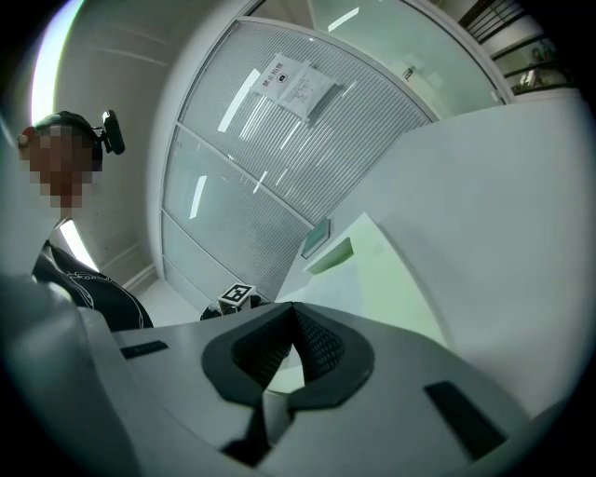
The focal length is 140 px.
Query: Camera-to-spot at pixel x=328, y=166 range?
a) 53.6 cm
b) 83.3 cm
c) 34.5 cm
Result: b
Query: How far from the camera would you say the spot at pixel x=277, y=293 is?
a) 72.4 cm
b) 153.5 cm
c) 105.5 cm
Result: b
Query: the depth at the spot at pixel x=413, y=285?
a) 10.4 cm
b) 20.7 cm
Result: a
Query: Which is nearer to us in this shot, the spot at pixel x=268, y=134 or the spot at pixel x=422, y=233?
a) the spot at pixel x=422, y=233
b) the spot at pixel x=268, y=134
Result: a
Query: How far back from the lens is the spot at pixel x=409, y=145?
a) 9.5 cm
b) 44.1 cm
c) 20.5 cm
Result: b
Query: camera to the spot at pixel x=300, y=211 distance pls
a) 67.8 cm
b) 101.6 cm
c) 152.3 cm
Result: b
Query: If you stretched a string from the spot at pixel x=413, y=285 straight to the spot at pixel x=328, y=166, how long would it be?
a) 44.0 cm
b) 88.1 cm
Result: b
